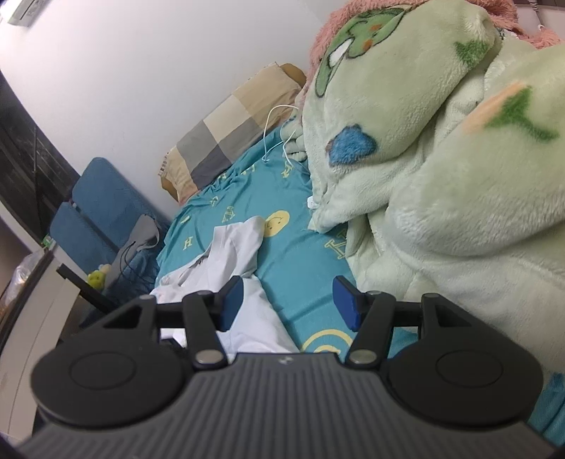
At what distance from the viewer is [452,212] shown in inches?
4.04

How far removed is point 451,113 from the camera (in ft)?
0.586

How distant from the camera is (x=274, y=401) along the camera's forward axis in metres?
0.044

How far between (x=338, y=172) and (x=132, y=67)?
130.8cm

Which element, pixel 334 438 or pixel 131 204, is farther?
pixel 131 204

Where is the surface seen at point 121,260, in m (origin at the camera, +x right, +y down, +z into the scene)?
(-0.841, 0.202, 1.132)

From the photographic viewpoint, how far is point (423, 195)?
0.375 feet

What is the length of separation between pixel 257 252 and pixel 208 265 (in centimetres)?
12.8

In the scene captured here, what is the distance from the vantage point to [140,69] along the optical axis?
3.263ft

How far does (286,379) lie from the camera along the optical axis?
0.051m

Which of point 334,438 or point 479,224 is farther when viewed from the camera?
point 479,224

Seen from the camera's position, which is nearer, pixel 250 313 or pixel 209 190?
pixel 250 313

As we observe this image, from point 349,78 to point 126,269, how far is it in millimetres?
1191

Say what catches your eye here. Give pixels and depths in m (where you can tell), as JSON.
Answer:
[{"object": "green fleece blanket", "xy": [441, 177], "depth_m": 0.105}, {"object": "white cable", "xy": [265, 129]}, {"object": "shirt", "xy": [233, 254], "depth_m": 0.488}, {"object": "teal sheet", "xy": [304, 254], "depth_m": 0.415}, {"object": "blue chair", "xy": [99, 212], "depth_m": 1.259}]

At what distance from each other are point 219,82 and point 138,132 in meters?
0.494

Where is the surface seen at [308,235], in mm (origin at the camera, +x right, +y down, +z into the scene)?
(35, 25, 440)

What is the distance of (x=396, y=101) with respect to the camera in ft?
0.638

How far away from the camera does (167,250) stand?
2.615 ft
